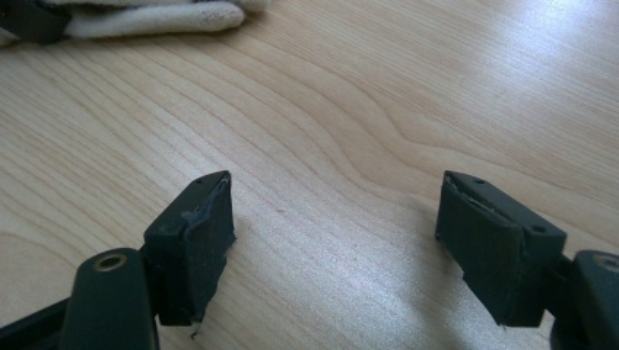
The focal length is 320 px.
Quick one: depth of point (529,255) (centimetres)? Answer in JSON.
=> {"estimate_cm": 6.1}
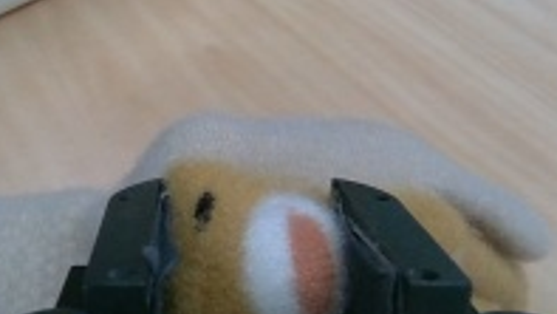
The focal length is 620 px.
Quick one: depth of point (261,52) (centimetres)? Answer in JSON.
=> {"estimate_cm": 33.7}
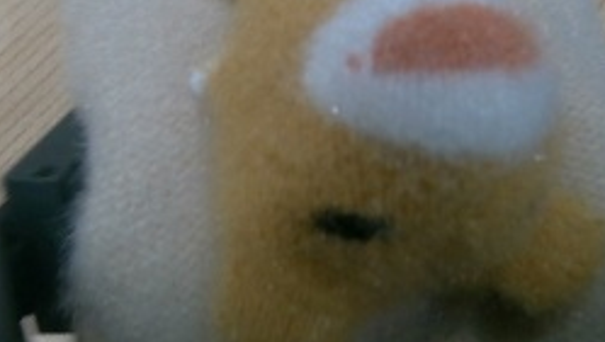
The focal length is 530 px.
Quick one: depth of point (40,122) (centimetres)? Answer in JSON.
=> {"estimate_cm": 10.8}
